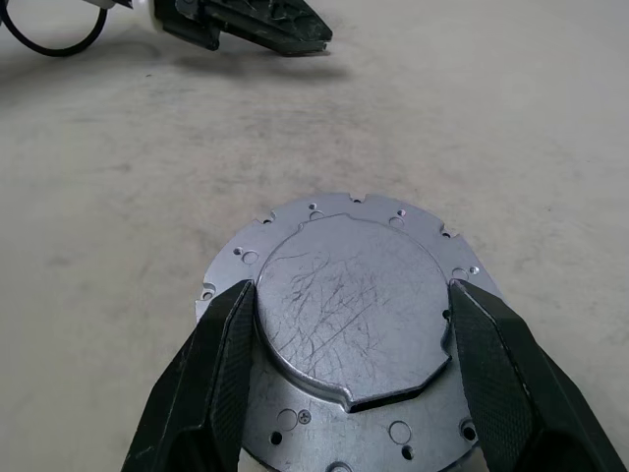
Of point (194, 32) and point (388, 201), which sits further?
point (194, 32)

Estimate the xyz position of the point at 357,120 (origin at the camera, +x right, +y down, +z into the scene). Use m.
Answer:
(0.024, -0.058, 0.195)

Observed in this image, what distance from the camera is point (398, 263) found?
4.30 inches

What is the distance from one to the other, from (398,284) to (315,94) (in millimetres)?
139

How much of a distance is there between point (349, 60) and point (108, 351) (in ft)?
0.659

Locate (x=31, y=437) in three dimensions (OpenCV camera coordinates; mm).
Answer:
(-72, 52, 100)

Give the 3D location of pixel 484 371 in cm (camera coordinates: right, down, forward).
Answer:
(3.7, 2.8, 8.0)

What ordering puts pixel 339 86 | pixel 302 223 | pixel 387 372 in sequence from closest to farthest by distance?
pixel 387 372
pixel 302 223
pixel 339 86

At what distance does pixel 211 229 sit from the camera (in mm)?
148

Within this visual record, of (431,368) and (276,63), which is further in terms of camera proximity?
(276,63)

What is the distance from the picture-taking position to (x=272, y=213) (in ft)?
0.411

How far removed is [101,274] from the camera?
13.4cm

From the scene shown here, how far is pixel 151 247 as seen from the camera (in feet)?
0.466

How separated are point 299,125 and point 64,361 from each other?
138mm

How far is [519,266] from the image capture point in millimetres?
135

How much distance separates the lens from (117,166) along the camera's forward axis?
0.172 m

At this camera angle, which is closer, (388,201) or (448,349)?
(448,349)

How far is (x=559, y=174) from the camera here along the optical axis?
0.165 meters

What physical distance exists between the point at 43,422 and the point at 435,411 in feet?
0.331

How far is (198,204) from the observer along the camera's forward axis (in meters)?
0.157

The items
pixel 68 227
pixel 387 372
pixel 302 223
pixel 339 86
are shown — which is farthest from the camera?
pixel 339 86

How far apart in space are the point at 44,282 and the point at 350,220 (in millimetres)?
106

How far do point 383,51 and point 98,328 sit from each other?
21.7cm
